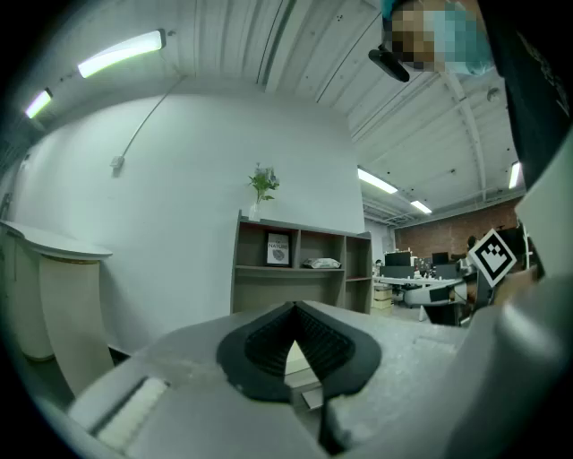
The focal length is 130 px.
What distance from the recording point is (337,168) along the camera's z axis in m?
1.092

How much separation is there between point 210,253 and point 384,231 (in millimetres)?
5776

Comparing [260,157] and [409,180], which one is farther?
[409,180]

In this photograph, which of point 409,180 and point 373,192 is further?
point 373,192

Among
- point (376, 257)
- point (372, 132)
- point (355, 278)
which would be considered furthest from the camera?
point (376, 257)

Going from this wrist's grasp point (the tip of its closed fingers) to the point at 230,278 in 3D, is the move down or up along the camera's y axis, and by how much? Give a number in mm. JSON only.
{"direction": "down", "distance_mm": 188}

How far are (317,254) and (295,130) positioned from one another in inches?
41.65

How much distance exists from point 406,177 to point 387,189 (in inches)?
30.42

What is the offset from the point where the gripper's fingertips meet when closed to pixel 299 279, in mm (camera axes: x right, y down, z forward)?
(49, 226, 682)

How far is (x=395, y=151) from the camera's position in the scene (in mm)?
1723

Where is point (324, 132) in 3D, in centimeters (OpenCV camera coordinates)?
(34.5, -101.0, 114.6)

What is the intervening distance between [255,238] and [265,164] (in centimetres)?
50.9

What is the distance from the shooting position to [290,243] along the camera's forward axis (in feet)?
2.595

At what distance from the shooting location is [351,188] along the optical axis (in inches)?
43.34

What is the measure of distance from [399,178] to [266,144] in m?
3.067

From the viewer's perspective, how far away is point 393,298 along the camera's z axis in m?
2.822

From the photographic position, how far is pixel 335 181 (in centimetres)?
104.7

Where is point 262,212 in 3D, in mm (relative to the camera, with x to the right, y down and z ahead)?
(-163, -126, 793)

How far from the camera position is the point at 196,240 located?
25.11 inches

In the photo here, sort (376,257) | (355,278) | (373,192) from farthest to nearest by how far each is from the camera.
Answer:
(376,257) > (373,192) > (355,278)

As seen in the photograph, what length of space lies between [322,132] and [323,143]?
17.6cm

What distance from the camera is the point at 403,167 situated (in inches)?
80.13

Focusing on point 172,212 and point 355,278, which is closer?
point 172,212

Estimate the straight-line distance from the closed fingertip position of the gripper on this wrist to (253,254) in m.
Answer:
0.654

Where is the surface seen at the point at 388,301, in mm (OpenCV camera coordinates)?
(2141, 1498, 2383)

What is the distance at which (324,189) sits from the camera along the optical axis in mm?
988

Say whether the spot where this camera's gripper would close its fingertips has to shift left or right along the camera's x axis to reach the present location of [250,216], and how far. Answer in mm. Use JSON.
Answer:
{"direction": "left", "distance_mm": 219}
